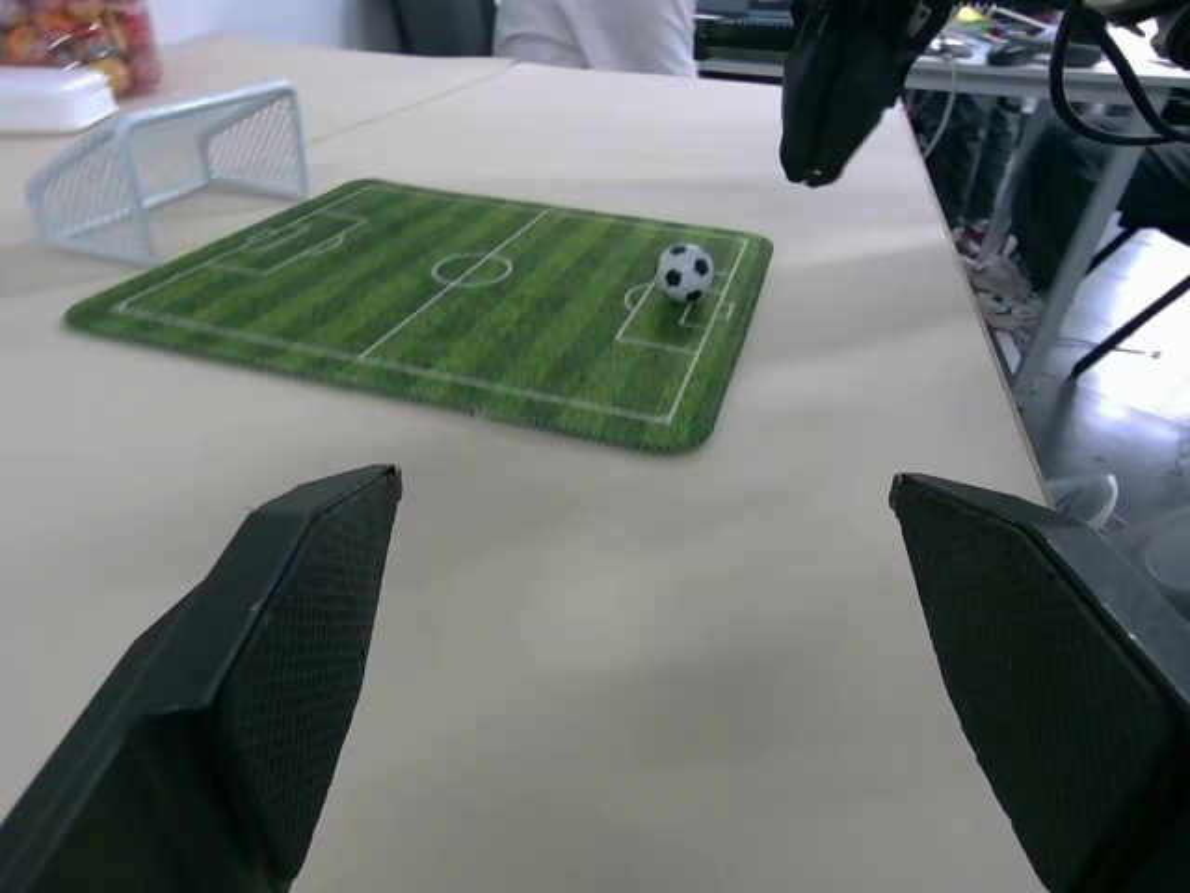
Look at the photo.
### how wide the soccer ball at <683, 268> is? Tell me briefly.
A grasp on the soccer ball at <683, 268> requires a jaw opening of about 0.021m.

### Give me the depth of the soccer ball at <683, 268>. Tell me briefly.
Relative to the camera, the soccer ball at <683, 268> sits at a depth of 0.276m.

